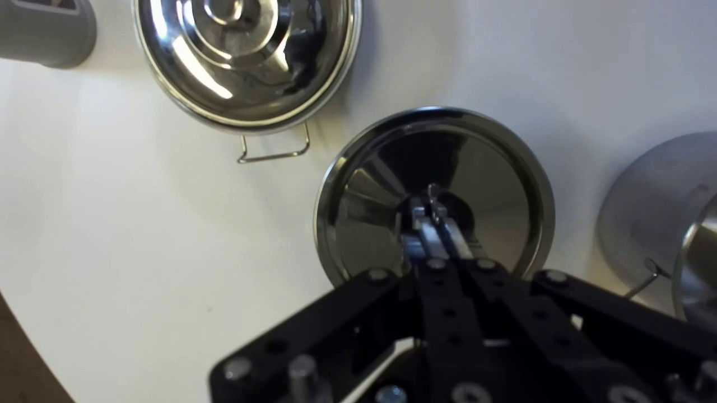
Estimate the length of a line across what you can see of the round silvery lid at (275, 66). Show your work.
Real size ≈ 8.7 cm
Edges: (151, 66), (349, 66)
Apparent size = 349 - 151 = 198 px
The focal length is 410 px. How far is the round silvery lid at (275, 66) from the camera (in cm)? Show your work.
Depth = focal length * real size / apparent size = 410 * 8.7 / 198 = 18.0 cm
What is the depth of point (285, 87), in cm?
18.5
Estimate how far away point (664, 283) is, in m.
0.150
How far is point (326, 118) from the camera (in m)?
0.218
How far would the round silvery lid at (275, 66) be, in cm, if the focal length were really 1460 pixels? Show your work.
Depth = focal length * real size / apparent size = 1460 * 8.7 / 198 = 64.2 cm
